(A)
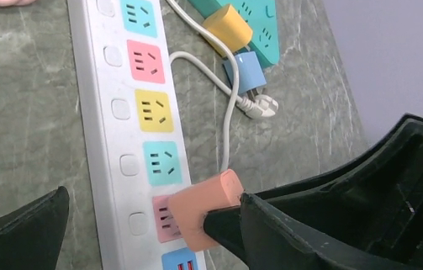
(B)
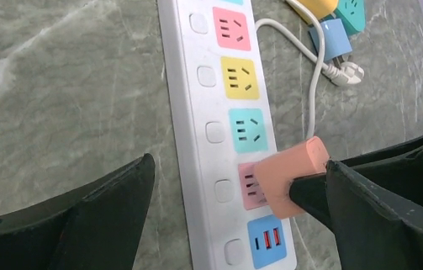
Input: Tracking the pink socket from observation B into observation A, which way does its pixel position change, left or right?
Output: Left
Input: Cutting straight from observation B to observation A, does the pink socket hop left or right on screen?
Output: Left
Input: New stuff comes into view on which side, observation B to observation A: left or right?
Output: Right
